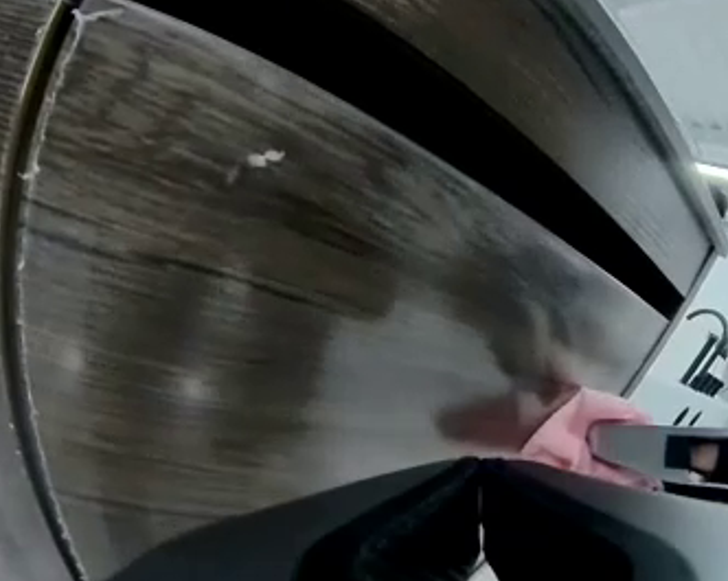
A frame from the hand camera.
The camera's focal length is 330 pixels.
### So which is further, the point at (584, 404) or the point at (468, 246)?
The point at (584, 404), by depth.

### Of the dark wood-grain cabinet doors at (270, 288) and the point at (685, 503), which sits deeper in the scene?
The dark wood-grain cabinet doors at (270, 288) lies farther out.

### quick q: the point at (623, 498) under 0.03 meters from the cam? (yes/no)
No

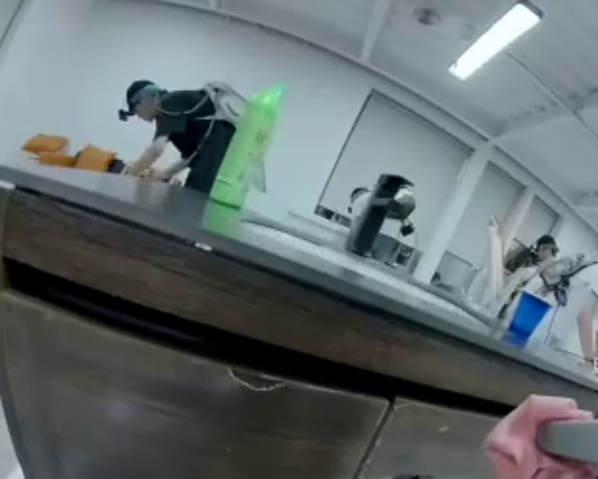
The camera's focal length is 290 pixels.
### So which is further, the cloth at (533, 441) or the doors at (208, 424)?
The doors, by depth.

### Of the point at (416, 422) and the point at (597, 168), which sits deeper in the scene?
The point at (597, 168) lies farther out.

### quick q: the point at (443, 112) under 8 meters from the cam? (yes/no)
Yes

